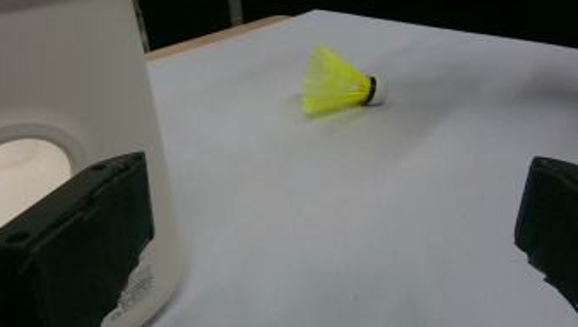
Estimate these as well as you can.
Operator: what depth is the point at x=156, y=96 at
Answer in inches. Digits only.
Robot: 15.6
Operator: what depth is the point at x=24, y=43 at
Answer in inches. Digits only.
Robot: 3.9
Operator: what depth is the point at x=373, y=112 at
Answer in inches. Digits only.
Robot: 14.1
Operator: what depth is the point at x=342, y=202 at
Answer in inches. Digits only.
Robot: 9.8
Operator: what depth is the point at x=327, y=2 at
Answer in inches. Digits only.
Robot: 40.2
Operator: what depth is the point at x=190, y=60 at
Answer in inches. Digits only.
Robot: 19.3
